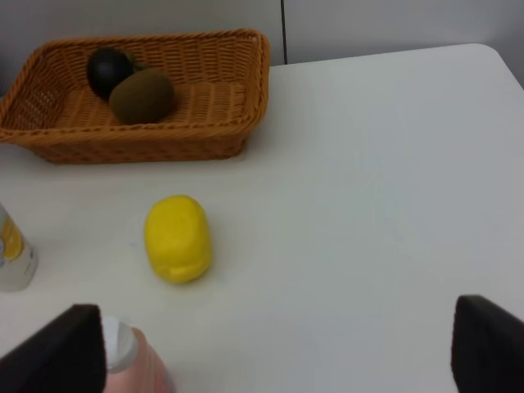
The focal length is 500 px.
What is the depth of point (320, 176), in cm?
52.1
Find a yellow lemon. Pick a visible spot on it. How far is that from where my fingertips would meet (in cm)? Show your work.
Where the fingertips would meet: at (274, 321), depth ≈ 12.0 cm
Yellow lemon: at (177, 239), depth ≈ 40.9 cm
Ahead = object depth - fingertip depth = 40.9 - 12.0 = 28.9 cm
Right of the fingertips ≈ -7.4 cm
Down from the fingertips ≈ 0.5 cm
Distance = √(ahead² + right² + down²) = √(28.9² + (-7.4)² + 0.5²) = 29.8 cm
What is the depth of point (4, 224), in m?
0.43
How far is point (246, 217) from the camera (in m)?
0.49
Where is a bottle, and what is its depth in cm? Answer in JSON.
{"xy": [137, 370], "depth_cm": 30.4}
